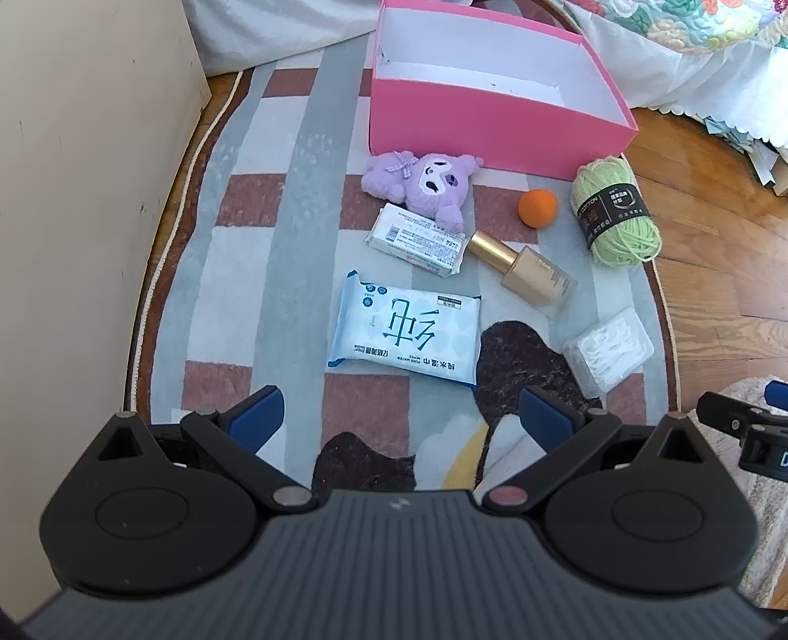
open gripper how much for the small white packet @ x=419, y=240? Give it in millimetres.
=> 45 millimetres
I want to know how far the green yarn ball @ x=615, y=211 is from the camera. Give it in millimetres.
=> 314 millimetres
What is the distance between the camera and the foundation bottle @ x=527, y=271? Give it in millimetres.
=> 317 millimetres
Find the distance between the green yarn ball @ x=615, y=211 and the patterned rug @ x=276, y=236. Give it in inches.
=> 13.3 inches
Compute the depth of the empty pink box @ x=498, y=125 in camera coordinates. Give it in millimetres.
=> 324 millimetres
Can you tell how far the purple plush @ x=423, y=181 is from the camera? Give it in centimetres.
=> 33.3 centimetres
